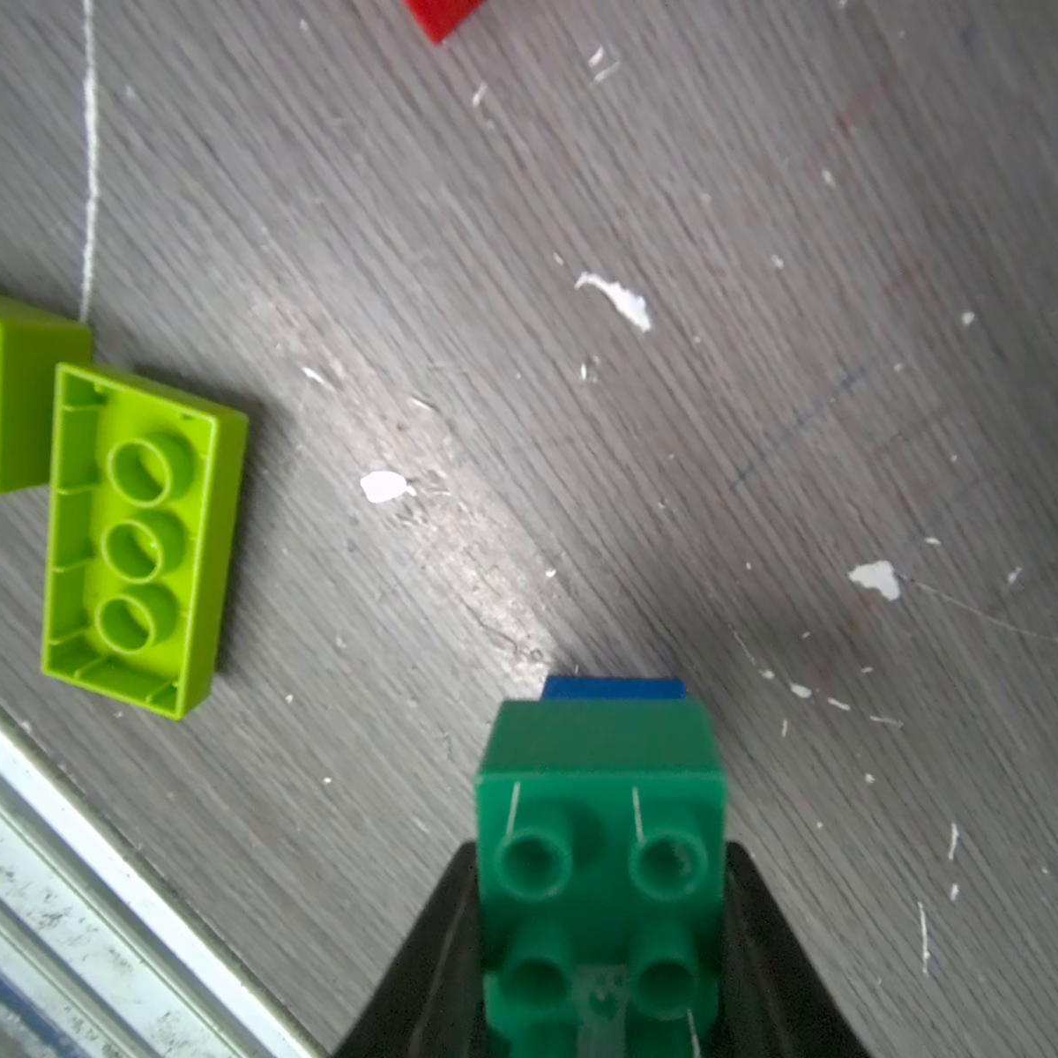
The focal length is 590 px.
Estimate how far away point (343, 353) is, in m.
0.120
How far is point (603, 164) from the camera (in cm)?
10.8
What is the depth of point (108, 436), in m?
0.120
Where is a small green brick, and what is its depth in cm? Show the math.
Pixel: (146, 472)
Edges: (117, 698), (154, 382)
Size in the image = sqrt((154 - 117)**2 + (698 - 382)**2) = 318 px
Physical size ~ 6.5 cm
Distance from the camera = focal length * physical size / size in the image = 590 * 6.5 / 318 = 12.1 cm
